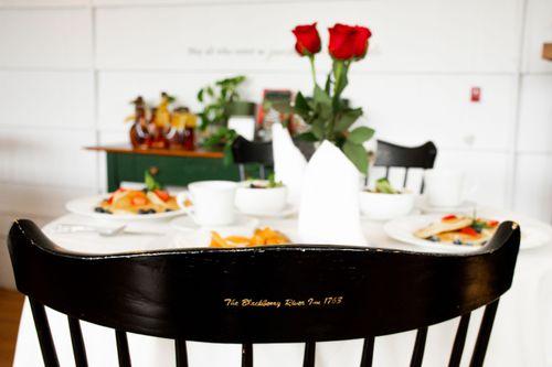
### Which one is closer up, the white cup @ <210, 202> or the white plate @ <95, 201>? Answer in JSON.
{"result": "white cup"}

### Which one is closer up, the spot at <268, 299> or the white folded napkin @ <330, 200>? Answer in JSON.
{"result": "spot at <268, 299>"}

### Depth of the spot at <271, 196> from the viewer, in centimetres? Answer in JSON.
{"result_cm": 180.9}

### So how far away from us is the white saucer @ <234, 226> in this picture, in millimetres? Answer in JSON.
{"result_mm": 1656}

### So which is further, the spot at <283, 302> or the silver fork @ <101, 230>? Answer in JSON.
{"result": "silver fork @ <101, 230>"}

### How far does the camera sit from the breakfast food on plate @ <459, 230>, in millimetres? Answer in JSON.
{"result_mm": 1615}

